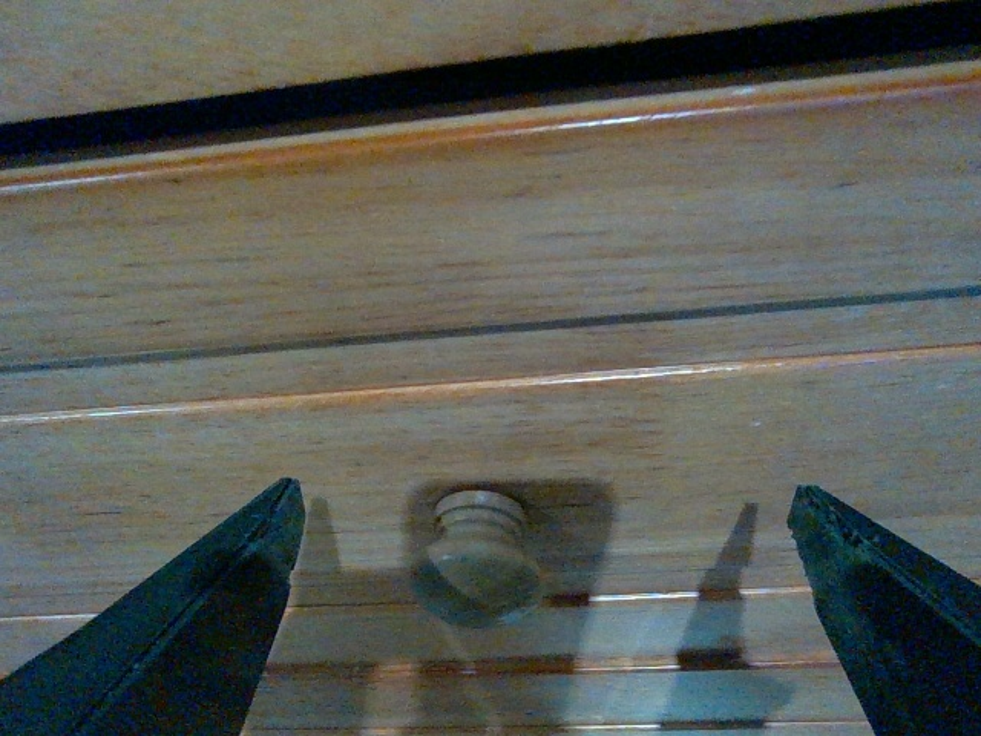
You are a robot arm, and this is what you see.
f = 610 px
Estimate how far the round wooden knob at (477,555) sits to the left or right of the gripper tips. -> 1.1 cm to the left
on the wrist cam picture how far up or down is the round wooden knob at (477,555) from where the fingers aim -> 1.0 cm down
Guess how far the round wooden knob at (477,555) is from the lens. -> Roughly 10.5 cm
